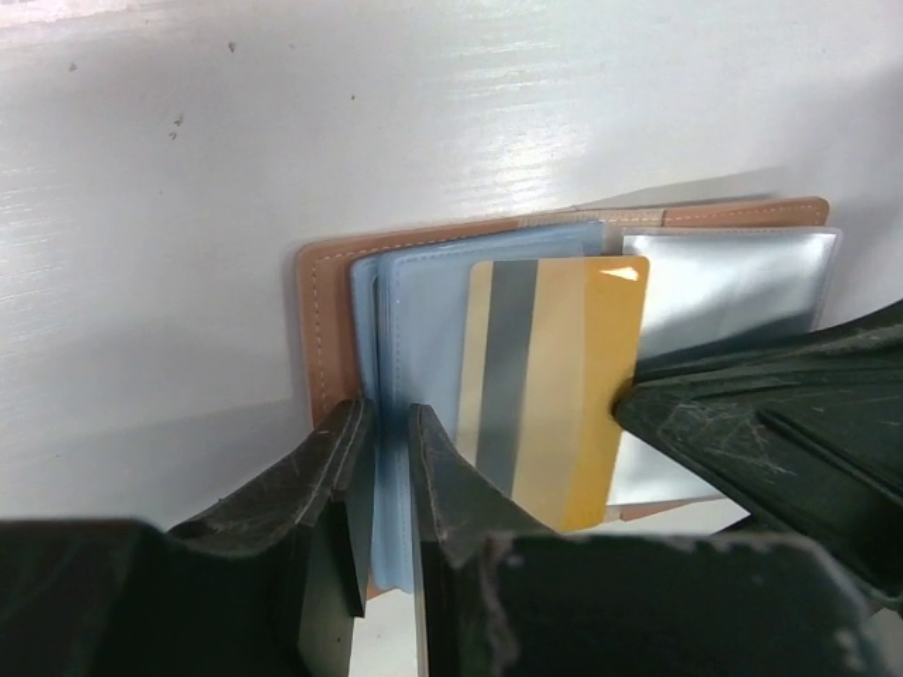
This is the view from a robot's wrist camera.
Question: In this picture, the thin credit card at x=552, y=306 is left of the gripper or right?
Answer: It's right for the thin credit card at x=552, y=306.

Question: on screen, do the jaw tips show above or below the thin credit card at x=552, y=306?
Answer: The jaw tips appear below the thin credit card at x=552, y=306 in the picture.

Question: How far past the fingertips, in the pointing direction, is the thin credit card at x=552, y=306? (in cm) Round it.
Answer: Still 3 cm.

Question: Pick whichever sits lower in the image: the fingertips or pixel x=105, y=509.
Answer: In the image, pixel x=105, y=509 appears lower than the fingertips.

